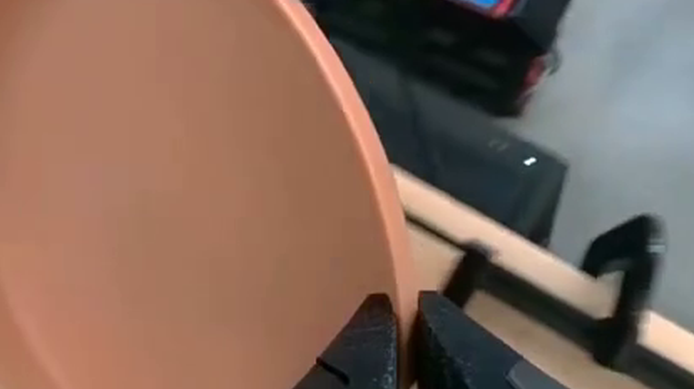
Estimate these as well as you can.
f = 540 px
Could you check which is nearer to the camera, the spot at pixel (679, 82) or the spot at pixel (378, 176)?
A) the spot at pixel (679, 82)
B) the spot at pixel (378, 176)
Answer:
B
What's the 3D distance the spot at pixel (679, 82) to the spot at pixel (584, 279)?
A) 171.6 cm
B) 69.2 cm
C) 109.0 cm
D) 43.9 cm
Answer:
C
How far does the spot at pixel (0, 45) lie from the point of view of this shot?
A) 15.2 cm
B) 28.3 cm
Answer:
A
